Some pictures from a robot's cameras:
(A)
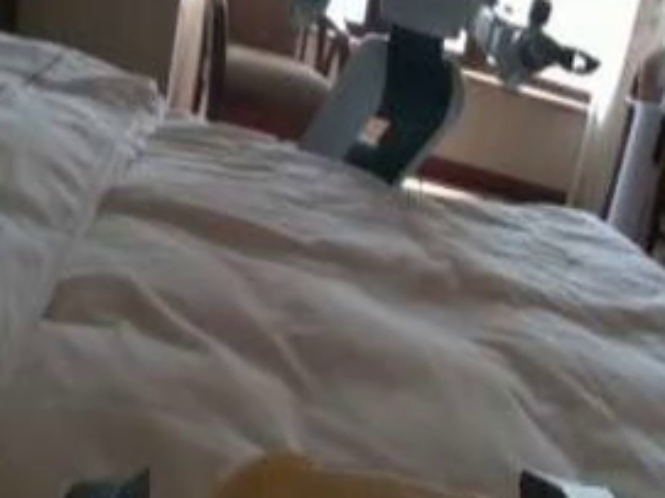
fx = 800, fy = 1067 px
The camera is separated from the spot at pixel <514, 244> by 146 centimetres.
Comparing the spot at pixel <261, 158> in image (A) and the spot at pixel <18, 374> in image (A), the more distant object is the spot at pixel <261, 158> in image (A).
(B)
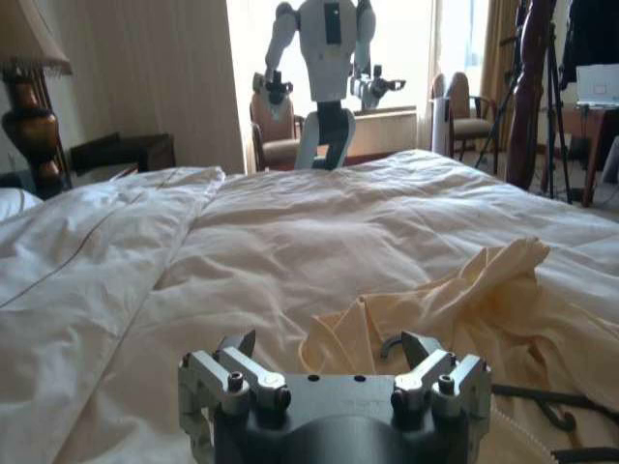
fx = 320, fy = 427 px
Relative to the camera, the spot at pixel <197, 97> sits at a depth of 298 centimetres.
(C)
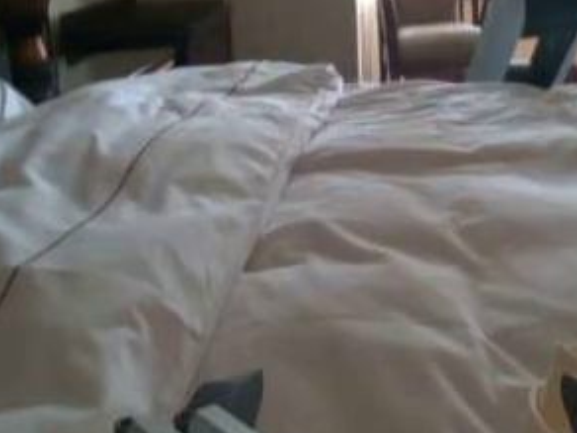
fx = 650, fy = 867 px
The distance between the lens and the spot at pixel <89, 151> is 91 centimetres.
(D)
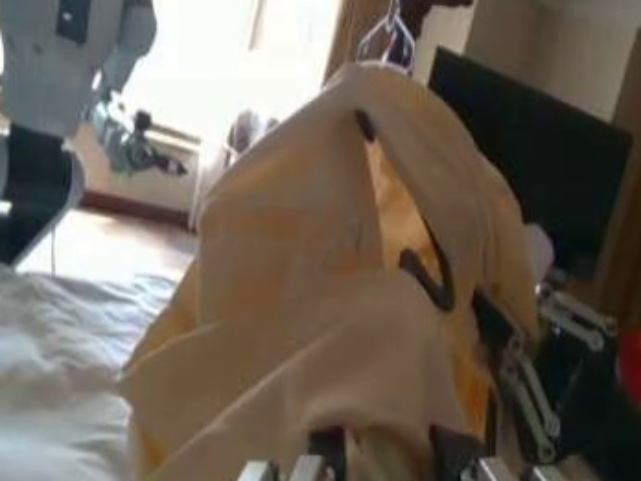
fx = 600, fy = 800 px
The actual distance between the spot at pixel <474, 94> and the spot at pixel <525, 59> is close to 123 centimetres.
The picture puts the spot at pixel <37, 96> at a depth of 164 centimetres.
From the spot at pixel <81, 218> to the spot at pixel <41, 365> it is 314 centimetres.
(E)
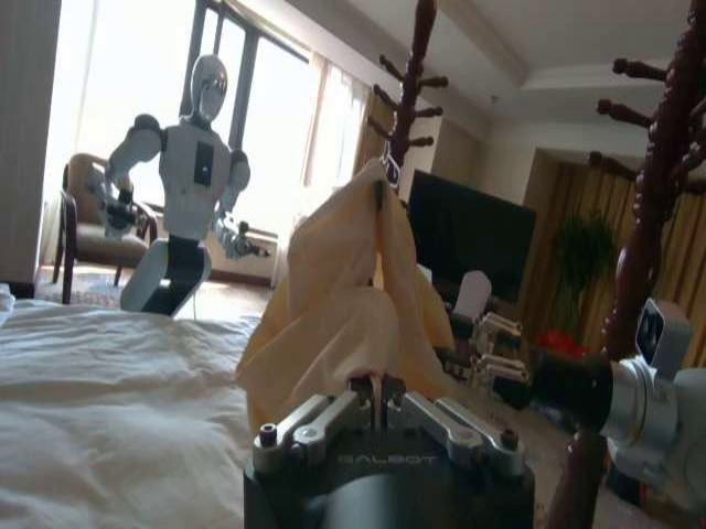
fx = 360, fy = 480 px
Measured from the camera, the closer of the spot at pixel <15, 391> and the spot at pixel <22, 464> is the spot at pixel <22, 464>.
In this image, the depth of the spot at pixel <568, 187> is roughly 494 centimetres.
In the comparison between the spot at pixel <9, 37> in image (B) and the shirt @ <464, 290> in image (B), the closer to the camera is the shirt @ <464, 290> in image (B).
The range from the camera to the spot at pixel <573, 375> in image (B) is 36 centimetres.
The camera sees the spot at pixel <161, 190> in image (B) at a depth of 108 centimetres.
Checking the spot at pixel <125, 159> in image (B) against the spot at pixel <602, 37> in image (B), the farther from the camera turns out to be the spot at pixel <602, 37> in image (B).
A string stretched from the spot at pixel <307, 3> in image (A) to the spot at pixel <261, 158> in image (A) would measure 30 centimetres.
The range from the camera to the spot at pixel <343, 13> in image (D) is 519 centimetres.
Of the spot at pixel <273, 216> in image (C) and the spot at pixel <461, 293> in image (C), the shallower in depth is the spot at pixel <461, 293> in image (C).
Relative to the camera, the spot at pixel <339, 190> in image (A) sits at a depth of 144 centimetres.
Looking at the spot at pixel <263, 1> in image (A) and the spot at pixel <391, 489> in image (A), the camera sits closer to the spot at pixel <391, 489> in image (A).
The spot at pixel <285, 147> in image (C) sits 101 centimetres from the camera.
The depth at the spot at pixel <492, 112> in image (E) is 498 centimetres.
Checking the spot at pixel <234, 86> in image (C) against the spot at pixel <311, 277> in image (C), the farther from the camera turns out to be the spot at pixel <234, 86> in image (C).
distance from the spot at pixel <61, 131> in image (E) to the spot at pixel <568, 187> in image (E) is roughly 565 centimetres
